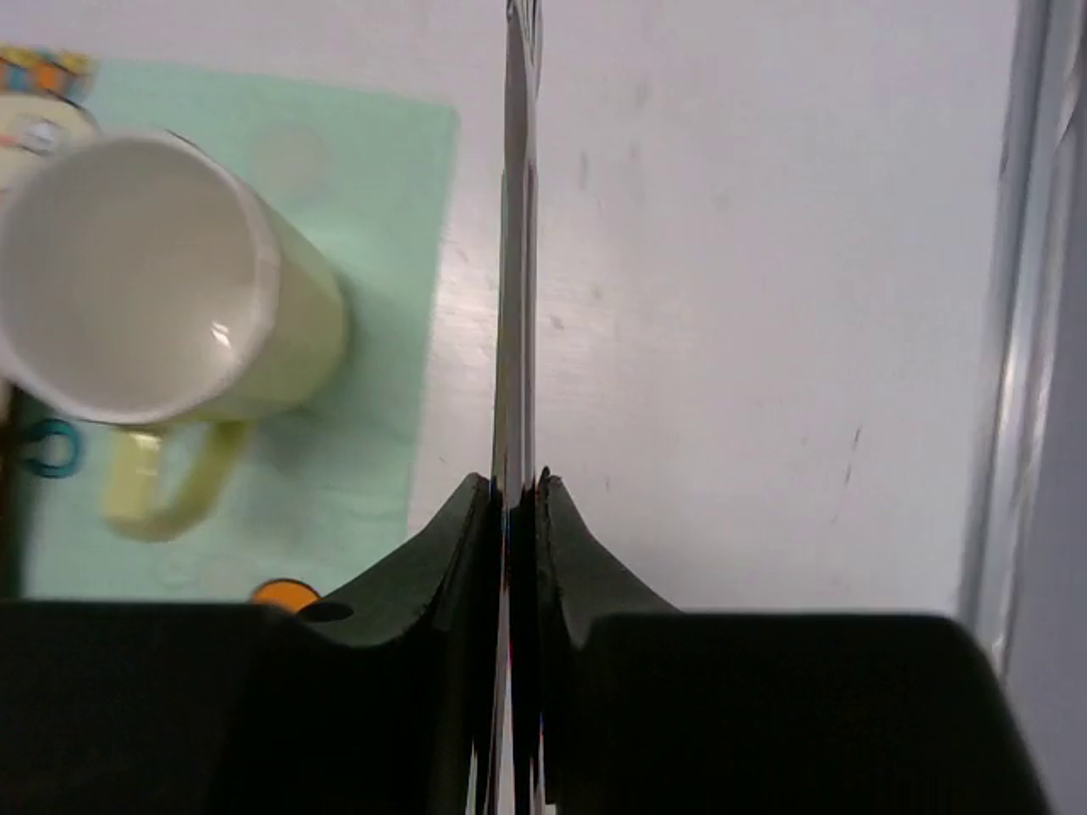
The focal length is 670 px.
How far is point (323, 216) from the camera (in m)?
0.299
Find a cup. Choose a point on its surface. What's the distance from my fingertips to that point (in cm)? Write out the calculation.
Where the fingertips would meet: at (515, 491), depth: about 14.9 cm
Cup: at (167, 304), depth: about 21.7 cm
Ahead = object depth - fingertip depth = 21.7 - 14.9 = 6.8 cm
Right of the fingertips: about -11.8 cm
Down from the fingertips: about -5.4 cm
Straight-line distance = sqrt(ahead^2 + right^2 + down^2) = sqrt(6.8^2 + (-11.8)^2 + (-5.4)^2) = 14.7 cm
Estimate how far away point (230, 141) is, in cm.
30.0
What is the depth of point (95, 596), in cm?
29.3
